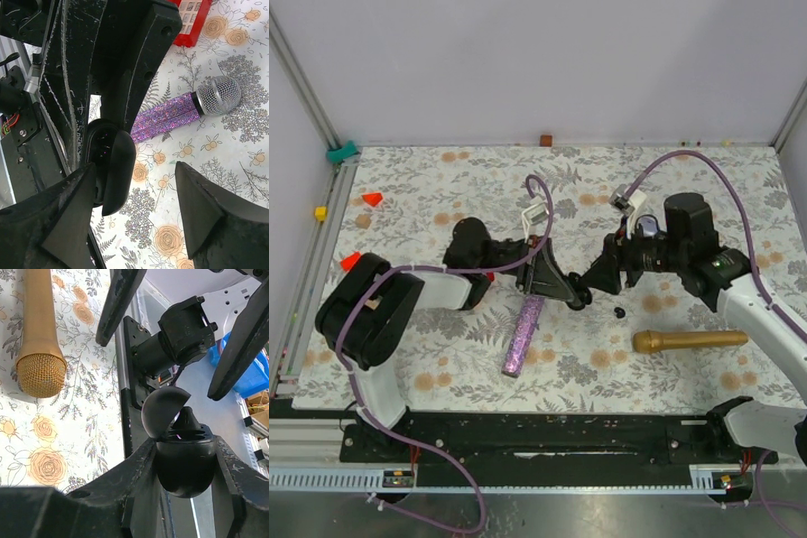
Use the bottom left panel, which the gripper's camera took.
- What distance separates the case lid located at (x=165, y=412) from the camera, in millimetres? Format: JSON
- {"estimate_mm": 110}
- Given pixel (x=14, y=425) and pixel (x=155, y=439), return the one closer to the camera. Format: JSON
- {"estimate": "pixel (x=155, y=439)"}
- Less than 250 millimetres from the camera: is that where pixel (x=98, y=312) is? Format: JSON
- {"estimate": false}
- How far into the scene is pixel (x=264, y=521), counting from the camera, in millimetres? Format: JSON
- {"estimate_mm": 43}
